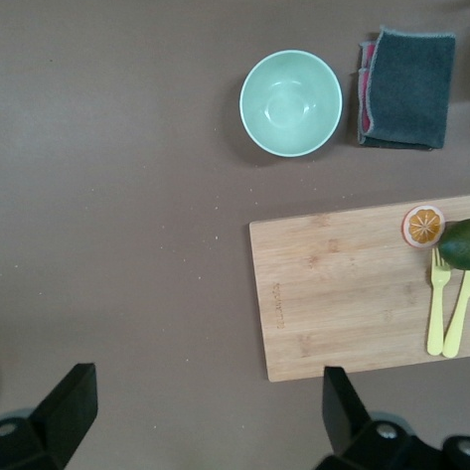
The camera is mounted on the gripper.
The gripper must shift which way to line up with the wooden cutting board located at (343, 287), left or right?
right

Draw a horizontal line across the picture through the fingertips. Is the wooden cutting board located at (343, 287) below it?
no

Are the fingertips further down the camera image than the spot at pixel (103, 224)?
yes

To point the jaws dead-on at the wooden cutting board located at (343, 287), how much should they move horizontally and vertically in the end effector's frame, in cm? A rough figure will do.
right by 16 centimetres, then down by 6 centimetres

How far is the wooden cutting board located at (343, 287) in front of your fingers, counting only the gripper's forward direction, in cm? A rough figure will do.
37 centimetres

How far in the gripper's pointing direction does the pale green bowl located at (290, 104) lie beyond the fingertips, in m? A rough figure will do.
0.35 metres

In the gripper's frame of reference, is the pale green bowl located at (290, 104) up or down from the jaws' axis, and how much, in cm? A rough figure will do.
up by 19 centimetres

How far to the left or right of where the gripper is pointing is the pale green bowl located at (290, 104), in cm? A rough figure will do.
right by 8 centimetres

